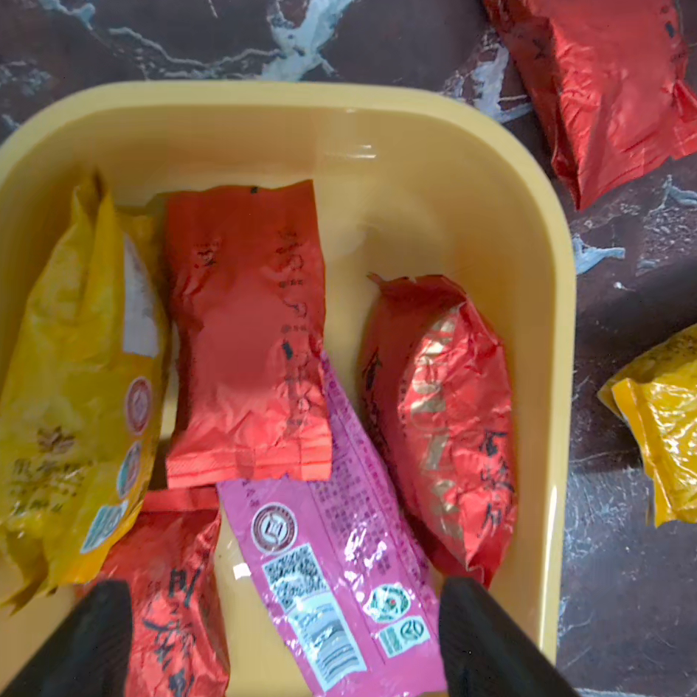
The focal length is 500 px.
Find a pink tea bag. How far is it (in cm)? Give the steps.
Location: (332, 555)
Endpoints: (253, 579), (402, 516)
Apparent size = √((402 − 253)² + (579 − 516)²) = 162 px
Actual size ≈ 5.3 cm
Depth = focal length × actual size ÷ apparent size = 500 × 5.3 ÷ 162 = 16.4 cm
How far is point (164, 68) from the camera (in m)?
0.188
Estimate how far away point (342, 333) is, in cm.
19.6
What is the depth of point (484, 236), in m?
0.160
